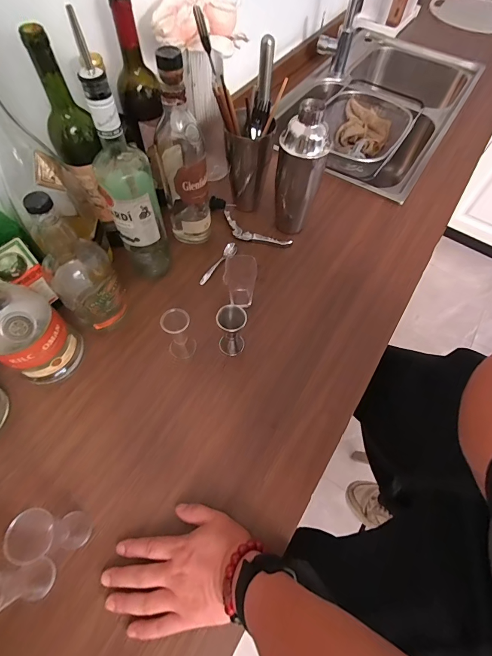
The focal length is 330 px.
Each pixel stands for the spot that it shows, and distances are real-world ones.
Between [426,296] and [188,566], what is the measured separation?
1.60 m

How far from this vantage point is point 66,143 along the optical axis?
474 mm

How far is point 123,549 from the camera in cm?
39.3

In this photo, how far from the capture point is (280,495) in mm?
436

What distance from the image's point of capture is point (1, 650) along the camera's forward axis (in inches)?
14.02

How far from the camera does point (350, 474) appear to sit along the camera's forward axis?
3.810 ft

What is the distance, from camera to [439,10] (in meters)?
1.22

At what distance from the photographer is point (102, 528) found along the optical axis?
41.7 cm

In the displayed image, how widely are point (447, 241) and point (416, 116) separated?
1011mm

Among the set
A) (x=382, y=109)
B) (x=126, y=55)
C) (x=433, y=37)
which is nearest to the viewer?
(x=126, y=55)

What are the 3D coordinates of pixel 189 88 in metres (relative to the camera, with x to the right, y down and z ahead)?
(-0.102, -0.430, 0.592)

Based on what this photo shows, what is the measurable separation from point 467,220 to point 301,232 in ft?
4.38

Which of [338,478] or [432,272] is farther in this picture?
[432,272]

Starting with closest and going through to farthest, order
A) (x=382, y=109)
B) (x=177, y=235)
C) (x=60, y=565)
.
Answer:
1. (x=60, y=565)
2. (x=177, y=235)
3. (x=382, y=109)

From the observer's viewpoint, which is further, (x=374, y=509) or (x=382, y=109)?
(x=382, y=109)

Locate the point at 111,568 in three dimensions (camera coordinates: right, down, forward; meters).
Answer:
(-0.158, 0.283, 0.388)

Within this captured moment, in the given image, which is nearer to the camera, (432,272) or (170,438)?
(170,438)

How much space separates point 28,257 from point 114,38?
0.36m

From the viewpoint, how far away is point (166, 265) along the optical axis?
62.1 cm

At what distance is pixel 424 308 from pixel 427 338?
19.8 centimetres

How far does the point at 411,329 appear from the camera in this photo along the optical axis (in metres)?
1.48

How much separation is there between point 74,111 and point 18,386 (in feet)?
1.31

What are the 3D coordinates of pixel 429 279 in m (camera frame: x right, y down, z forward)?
(0.904, -0.237, 1.624)
